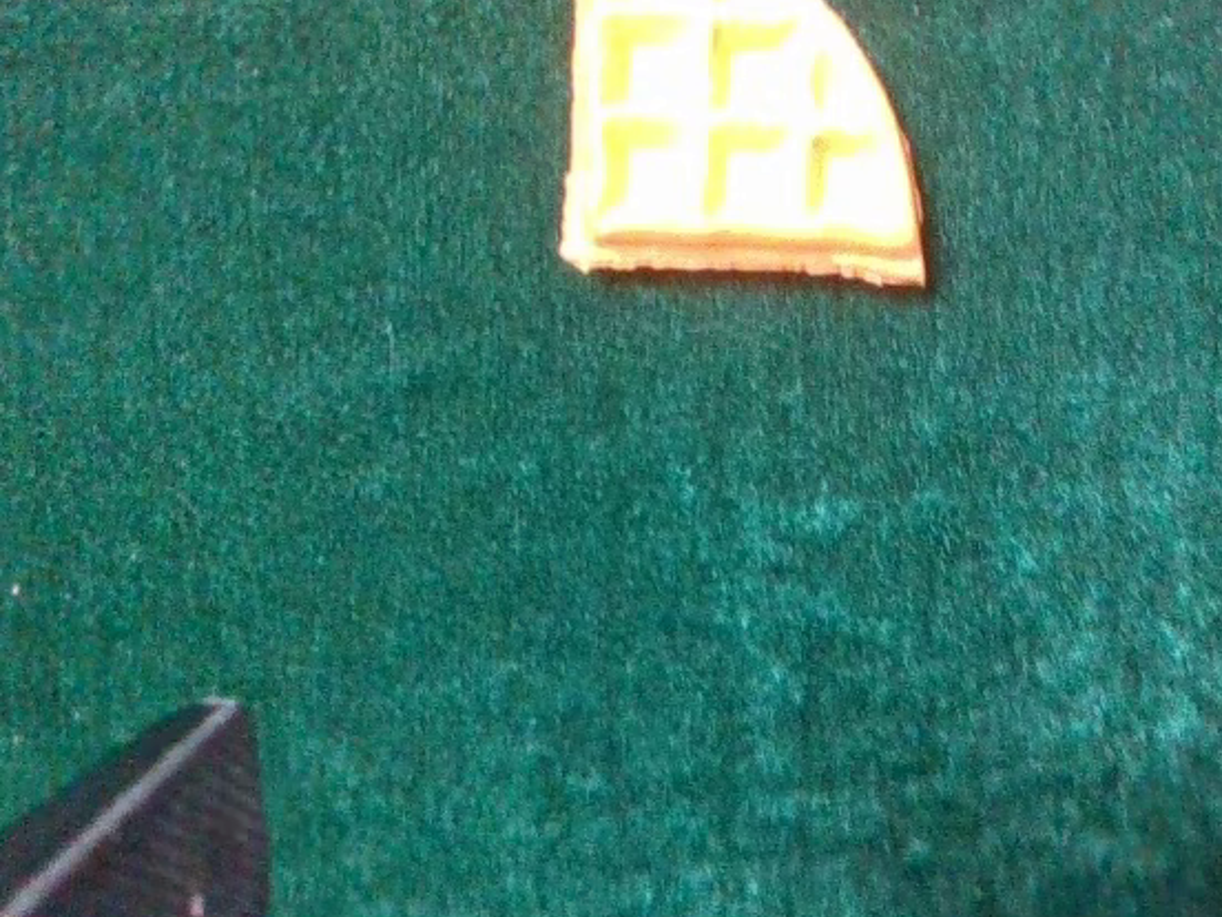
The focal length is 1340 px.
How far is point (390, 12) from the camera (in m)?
0.335
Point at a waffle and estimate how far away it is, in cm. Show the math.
Position in the image: (736, 131)
Edges: (574, 94), (890, 107)
Size in pixels = √((890 − 574)² + (107 − 94)²) = 316 px
True size ≈ 7.2 cm
Depth = focal length × true size / size in pixels = 1340 × 7.2 / 316 = 30.5 cm
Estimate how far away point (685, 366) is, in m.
0.338
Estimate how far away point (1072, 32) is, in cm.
33.8
